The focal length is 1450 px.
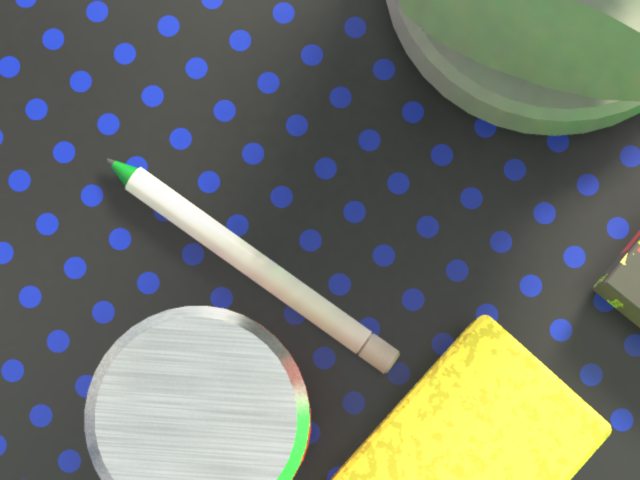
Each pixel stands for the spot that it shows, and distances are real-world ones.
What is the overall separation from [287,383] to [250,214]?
0.437ft

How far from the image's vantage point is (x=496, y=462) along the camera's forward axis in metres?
0.541

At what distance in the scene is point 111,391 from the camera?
473 millimetres

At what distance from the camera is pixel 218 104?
23.54 inches

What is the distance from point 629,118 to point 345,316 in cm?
14.4

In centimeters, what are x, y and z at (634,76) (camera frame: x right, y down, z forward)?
(11.0, -5.7, 50.8)

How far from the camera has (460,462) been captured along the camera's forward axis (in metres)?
0.541

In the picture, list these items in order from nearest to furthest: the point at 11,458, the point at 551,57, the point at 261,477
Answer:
the point at 261,477, the point at 551,57, the point at 11,458

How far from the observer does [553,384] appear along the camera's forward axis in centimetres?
54.5

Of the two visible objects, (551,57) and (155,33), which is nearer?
(551,57)

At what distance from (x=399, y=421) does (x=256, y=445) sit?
8.9cm

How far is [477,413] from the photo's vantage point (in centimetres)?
54.4

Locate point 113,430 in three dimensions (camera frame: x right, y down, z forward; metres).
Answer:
(-0.067, 0.062, 0.471)

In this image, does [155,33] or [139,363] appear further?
[155,33]

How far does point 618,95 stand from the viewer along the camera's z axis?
537mm

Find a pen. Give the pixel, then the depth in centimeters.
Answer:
[256,266], 57.8 centimeters

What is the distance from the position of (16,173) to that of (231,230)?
9.1 cm

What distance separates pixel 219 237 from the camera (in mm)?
580
